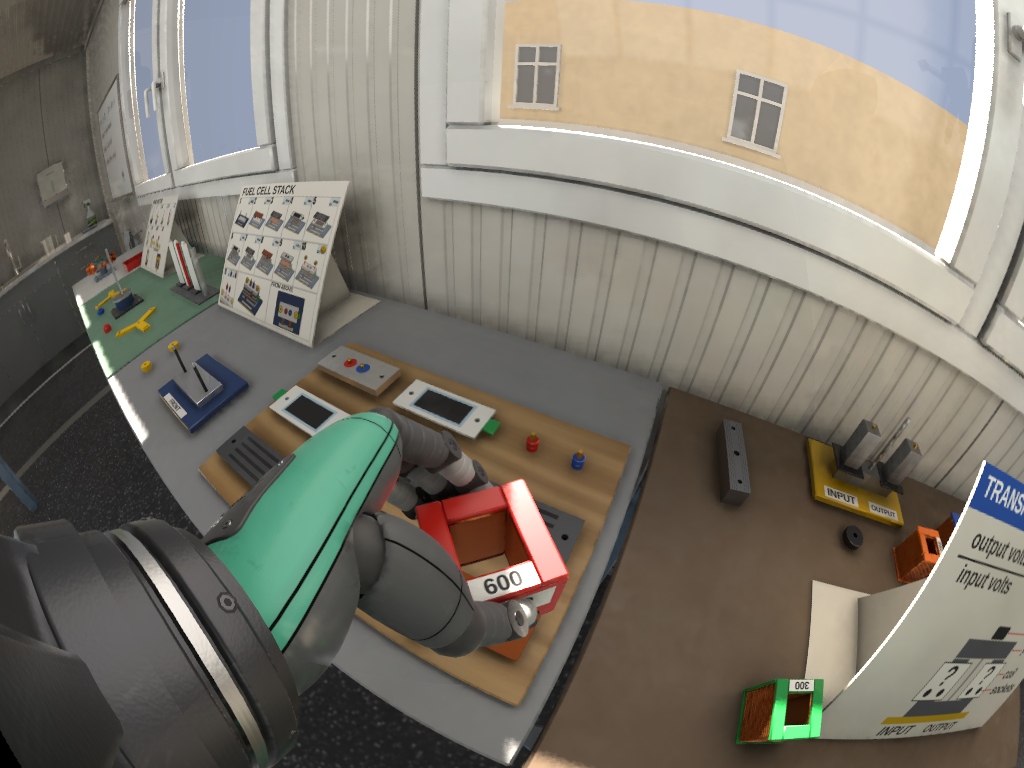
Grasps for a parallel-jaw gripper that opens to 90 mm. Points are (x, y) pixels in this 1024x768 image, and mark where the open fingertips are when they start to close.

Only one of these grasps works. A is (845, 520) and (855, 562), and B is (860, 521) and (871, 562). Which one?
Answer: A

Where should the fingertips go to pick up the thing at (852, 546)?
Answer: [[839, 525], [859, 556]]

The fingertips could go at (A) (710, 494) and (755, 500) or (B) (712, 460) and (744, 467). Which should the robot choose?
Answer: B

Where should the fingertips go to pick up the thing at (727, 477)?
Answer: [[707, 470], [750, 476]]

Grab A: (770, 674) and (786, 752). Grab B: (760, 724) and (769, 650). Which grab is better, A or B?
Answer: A

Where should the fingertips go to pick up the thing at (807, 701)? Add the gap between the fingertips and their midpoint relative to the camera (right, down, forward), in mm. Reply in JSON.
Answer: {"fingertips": [[773, 752], [782, 675]], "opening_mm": 79, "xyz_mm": [240, 296, 194]}

